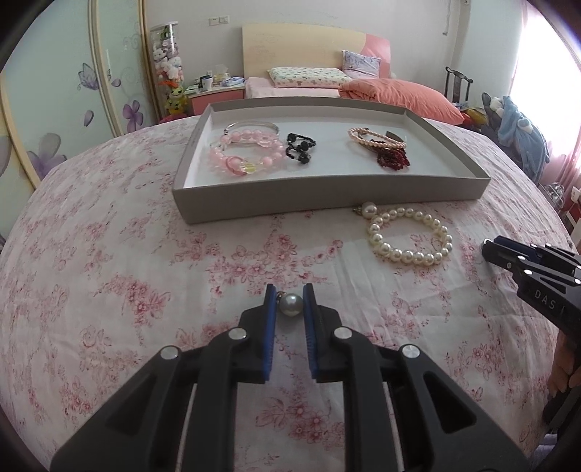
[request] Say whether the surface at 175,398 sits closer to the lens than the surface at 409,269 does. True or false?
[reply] True.
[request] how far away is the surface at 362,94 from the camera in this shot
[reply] Roughly 105.3 cm.
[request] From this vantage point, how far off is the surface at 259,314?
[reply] Roughly 9.2 cm.
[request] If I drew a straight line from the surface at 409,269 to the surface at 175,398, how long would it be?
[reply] Roughly 15.5 cm.
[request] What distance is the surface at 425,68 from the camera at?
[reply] Roughly 173.8 cm.
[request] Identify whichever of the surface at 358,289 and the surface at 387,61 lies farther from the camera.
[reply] The surface at 387,61.
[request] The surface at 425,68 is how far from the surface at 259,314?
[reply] Roughly 313.0 cm.
